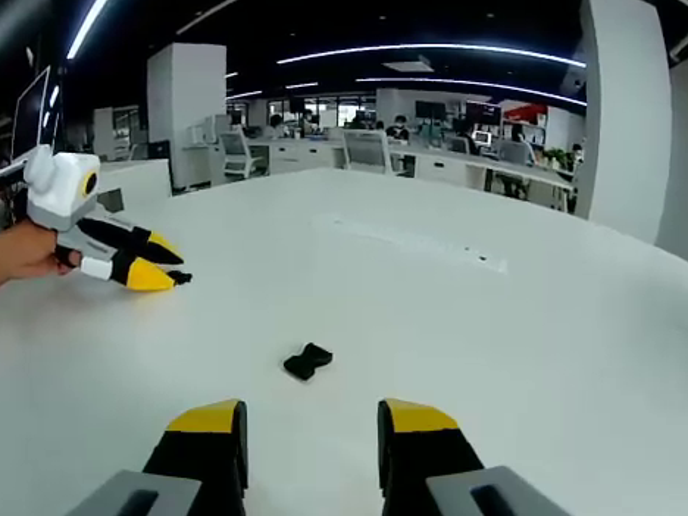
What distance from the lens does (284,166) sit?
296.0 centimetres

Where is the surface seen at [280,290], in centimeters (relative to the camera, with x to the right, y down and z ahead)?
(-6.0, 3.0, 28.9)

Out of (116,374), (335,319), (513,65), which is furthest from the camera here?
(513,65)

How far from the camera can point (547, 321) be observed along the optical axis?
251mm

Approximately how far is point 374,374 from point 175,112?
4.919 meters

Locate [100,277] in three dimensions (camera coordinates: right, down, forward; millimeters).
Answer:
(-237, 16, 238)

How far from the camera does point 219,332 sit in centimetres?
22.4

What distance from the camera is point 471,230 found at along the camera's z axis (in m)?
0.492

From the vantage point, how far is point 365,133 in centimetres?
228.9

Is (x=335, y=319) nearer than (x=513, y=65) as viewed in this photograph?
Yes

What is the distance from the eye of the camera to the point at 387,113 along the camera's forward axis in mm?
4993

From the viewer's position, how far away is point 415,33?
3.528 m

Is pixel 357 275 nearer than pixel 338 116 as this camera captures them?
Yes

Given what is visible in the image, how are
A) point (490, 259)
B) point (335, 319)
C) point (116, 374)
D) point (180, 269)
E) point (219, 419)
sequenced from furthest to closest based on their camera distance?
1. point (490, 259)
2. point (180, 269)
3. point (335, 319)
4. point (116, 374)
5. point (219, 419)

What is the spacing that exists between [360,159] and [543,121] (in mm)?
4615

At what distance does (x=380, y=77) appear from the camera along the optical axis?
4.825 meters

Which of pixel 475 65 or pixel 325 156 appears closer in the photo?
pixel 325 156

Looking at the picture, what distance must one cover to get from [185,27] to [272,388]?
16.239ft

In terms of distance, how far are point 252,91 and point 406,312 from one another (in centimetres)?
593.5

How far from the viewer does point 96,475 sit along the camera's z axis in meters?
0.093

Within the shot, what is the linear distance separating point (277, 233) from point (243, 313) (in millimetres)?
207

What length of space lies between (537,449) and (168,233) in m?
0.520

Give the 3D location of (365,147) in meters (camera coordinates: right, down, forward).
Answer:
(0.179, -0.873, 2.367)
